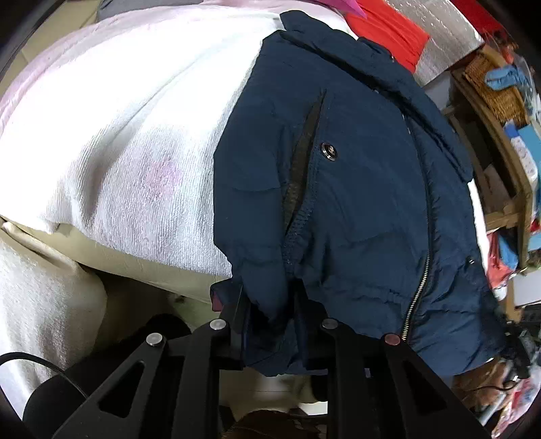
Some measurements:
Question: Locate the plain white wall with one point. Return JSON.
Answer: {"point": null}

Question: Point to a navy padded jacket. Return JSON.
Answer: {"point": [355, 189]}

